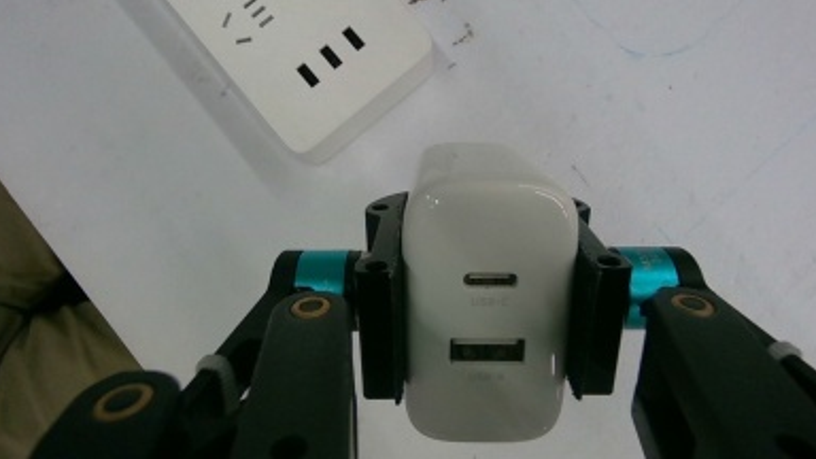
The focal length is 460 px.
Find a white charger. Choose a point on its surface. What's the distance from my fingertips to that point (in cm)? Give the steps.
Where the fingertips would meet: at (461, 230), depth: about 11.2 cm
White charger: at (491, 215), depth: about 7.7 cm
Forward = object depth - fingertip depth = 7.7 - 11.2 = -3.5 cm
Right of the fingertips: about 0.2 cm
Down from the fingertips: about -0.4 cm
Distance = sqrt(forward^2 + right^2 + down^2) = sqrt((-3.5)^2 + 0.2^2 + (-0.4)^2) = 3.5 cm
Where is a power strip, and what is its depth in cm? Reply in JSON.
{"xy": [317, 43], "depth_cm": 22.0}
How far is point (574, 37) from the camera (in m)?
0.25
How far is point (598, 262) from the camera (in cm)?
7.8
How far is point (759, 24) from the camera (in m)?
0.25
